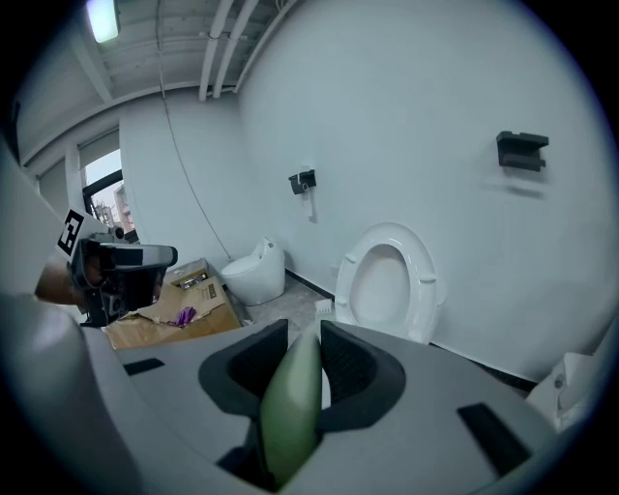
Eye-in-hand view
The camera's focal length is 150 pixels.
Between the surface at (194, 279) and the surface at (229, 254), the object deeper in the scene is the surface at (229, 254).
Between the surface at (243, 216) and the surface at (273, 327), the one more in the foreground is the surface at (273, 327).
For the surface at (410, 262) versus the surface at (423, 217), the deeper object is the surface at (423, 217).
